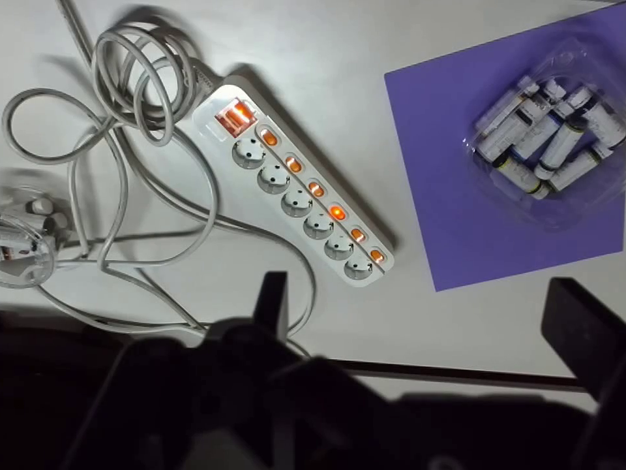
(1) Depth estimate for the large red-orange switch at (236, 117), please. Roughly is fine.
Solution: About 53 cm.
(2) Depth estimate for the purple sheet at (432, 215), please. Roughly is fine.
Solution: About 63 cm.
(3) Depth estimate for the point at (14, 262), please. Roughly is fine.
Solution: About 64 cm.
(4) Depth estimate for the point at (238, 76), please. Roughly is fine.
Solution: About 53 cm.
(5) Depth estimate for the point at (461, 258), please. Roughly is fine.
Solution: About 67 cm.
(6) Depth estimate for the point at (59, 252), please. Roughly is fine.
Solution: About 69 cm.
